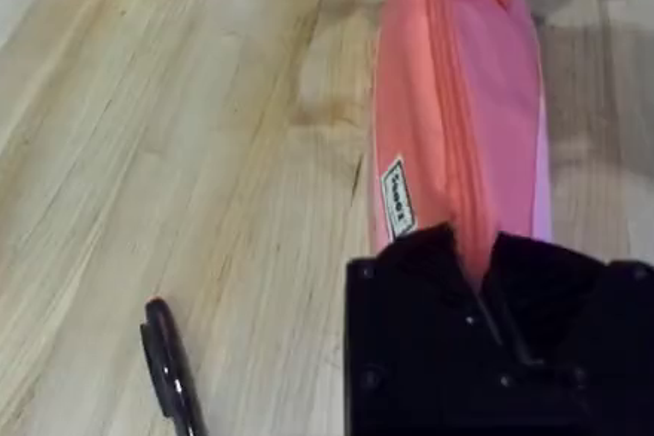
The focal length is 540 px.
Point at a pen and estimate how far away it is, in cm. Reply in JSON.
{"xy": [170, 383], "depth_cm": 24.6}
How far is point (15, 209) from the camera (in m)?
0.318
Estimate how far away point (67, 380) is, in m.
0.262
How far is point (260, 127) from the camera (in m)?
0.324
